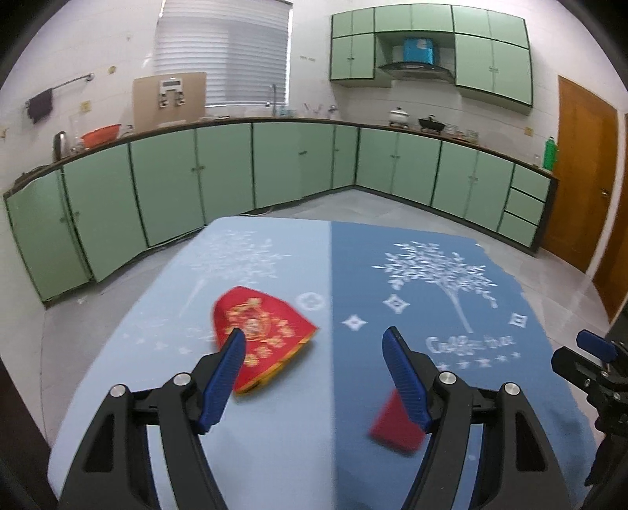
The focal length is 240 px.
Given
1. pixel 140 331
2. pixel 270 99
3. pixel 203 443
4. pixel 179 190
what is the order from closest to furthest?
pixel 203 443 < pixel 140 331 < pixel 179 190 < pixel 270 99

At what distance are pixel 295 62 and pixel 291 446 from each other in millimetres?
2904

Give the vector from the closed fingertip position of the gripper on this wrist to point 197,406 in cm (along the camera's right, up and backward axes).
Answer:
(-3.8, -1.1, 6.8)

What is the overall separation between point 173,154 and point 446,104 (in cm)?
263.8

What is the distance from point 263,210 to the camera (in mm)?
1880

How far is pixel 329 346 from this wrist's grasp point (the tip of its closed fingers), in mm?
108

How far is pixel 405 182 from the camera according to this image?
7.196ft

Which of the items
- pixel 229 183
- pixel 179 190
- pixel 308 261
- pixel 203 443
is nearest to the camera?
pixel 203 443

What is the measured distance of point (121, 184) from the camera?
3.152ft

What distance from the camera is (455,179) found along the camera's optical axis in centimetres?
181.8

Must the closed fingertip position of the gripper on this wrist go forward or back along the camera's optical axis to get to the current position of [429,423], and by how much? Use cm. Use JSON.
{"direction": "back", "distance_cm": 7.2}

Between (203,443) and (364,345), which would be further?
(364,345)

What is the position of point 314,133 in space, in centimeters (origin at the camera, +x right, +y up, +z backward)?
(-0.3, 116.7, -187.1)

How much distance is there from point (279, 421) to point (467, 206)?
7.555 ft

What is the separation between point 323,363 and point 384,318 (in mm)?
92

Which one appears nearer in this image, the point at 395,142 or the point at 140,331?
the point at 140,331

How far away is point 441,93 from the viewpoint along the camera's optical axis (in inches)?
72.93

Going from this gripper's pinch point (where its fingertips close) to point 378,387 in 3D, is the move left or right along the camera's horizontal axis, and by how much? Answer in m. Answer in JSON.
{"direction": "right", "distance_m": 0.057}

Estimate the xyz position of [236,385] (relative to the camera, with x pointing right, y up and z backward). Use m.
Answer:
(-0.063, -0.095, -0.170)

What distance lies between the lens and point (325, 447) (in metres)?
0.142

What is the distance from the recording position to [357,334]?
0.796 ft

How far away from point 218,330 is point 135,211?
1383 millimetres

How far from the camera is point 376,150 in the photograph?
2.255m

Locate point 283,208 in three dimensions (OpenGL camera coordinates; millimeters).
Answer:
(-271, 506, -2004)

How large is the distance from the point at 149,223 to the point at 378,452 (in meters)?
1.574

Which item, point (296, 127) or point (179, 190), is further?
point (296, 127)

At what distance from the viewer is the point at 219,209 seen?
156.7 centimetres
